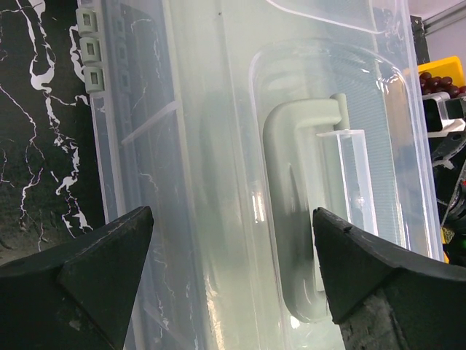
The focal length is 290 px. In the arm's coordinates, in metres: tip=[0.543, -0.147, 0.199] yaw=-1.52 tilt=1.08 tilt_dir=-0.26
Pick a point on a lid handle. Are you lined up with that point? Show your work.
Lid handle: at (291, 219)
Going straight down, the gripper lands at: (230, 214)
Gap right in the image ≈ 0.028 m
Gap up in the image ≈ -0.002 m
Image right, in the arm's axes = (cos(yaw), sin(yaw)) = (cos(-1.52), sin(-1.52)) = (0.051, -0.999)
Image up, in the arm's axes = (-sin(yaw), cos(yaw)) = (0.999, 0.051)
Move = gap right × image right + gap up × image up = 0.028 × (0.051, -0.999) + (-0.002) × (0.999, 0.051) = (-0.001, -0.028) m
New position = tip + move = (0.543, -0.147) + (-0.001, -0.028) = (0.542, -0.175) m
Distance to move = √((-0.001)² + (-0.028)²) = 0.028 m
Lined up (within 0.02 m)? 0.028 ≥ 0.02, so no
